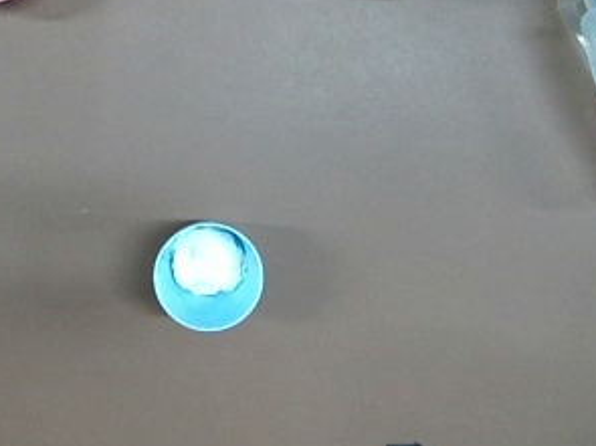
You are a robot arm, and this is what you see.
Along the viewing direction, how far away is the spot at pixel <489, 229>?
[a] 116.6 cm
[b] 35.7 cm
[c] 64.5 cm
[d] 19.8 cm
c
What distance separates the spot at pixel <306, 114> from the camera?
[a] 129.0 cm
[b] 61.3 cm
[c] 29.2 cm
[d] 271.3 cm
b
What's the camera depth reading for the spot at pixel <326, 216>?
[a] 62.9 cm
[b] 108.4 cm
[c] 36.5 cm
a
How far from the spot at pixel <350, 271> is the spot at pixel <431, 41>?
[a] 19.2 cm
[b] 35.7 cm
[c] 10.3 cm
a
What's the range from the camera to the spot at pixel <489, 404>?
[a] 16.3 cm
[b] 67.0 cm
[c] 33.1 cm
b
What's the camera depth reading for the spot at pixel <350, 271>?
[a] 29.2 cm
[b] 63.9 cm
[c] 13.4 cm
b
